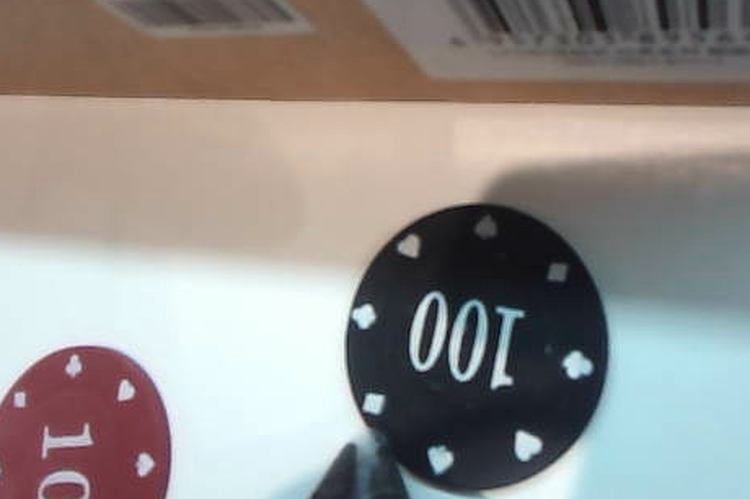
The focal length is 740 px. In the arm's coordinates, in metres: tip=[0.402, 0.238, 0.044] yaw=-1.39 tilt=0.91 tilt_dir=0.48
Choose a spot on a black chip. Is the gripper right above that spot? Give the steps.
Black chip: pixel (475, 343)
Spot straight below the gripper: (406, 443)
Gap right in the picture ≈ 0.010 m
Gap up in the picture ≈ 0.013 m
Picture right, in the arm's axes = (cos(yaw), sin(yaw)) = (cos(-1.39), sin(-1.39)) = (0.180, -0.984)
Picture up, in the arm's axes = (-sin(yaw), cos(yaw)) = (0.984, 0.180)
Move = gap right × picture right + gap up × picture up = 0.010 × (0.180, -0.984) + 0.013 × (0.984, 0.180) = (0.015, -0.007) m
Goal = tip + move = (0.402, 0.238) + (0.015, -0.007) = (0.417, 0.231) m
Length of the move = √(0.015² + (-0.007)²) = 0.017 m
Lined up (within 0.02 m)? 0.017 < 0.02, so yes
